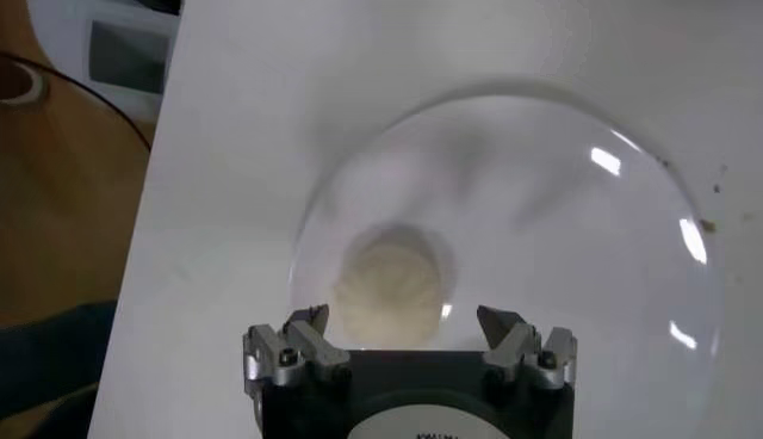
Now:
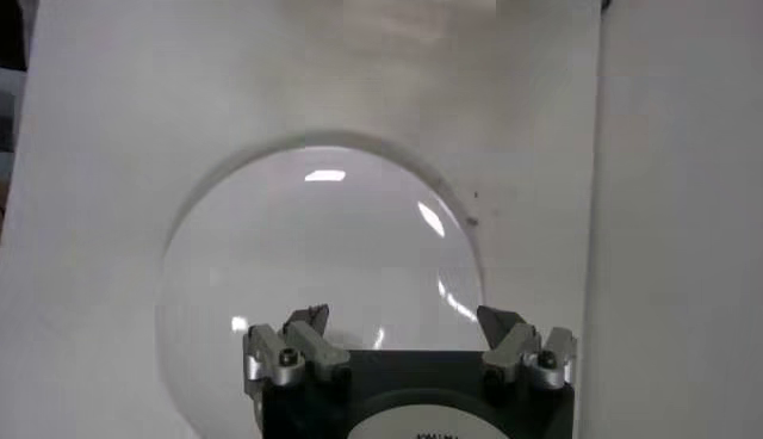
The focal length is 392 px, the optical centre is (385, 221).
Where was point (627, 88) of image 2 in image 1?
out of view
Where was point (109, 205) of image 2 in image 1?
[253, 148]
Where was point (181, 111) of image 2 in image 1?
[345, 41]
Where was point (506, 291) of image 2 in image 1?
[741, 330]
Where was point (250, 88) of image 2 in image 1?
[430, 17]
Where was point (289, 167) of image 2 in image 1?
[471, 122]
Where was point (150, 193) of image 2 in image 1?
[299, 138]
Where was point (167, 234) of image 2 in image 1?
[312, 189]
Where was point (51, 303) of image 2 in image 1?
[186, 251]
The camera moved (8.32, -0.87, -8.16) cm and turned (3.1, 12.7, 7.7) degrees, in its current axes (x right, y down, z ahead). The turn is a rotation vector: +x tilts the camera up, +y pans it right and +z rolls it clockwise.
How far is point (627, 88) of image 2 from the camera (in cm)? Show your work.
Match in image 1: out of view, so can't triangulate
Depth by eye ~ 43.9 cm
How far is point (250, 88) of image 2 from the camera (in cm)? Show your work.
Match in image 1: (430, 17)
Lens distortion: small
Without the rotation = (430, 17) rotated by (-3.1, -12.7, -7.7) degrees = (317, 44)
Shift in x = 317 - 250 = 67 px
Pixels from centre = 317 - 385 = -68 px
Depth = (focal length * move right - pixels from centre * move ahead) / shift = (392 * 8.32 - (-68) * (-8.16)) / 67 = (3261.44 - 554.88) / 67 = 2706.56 / 67 = 40.4 cm
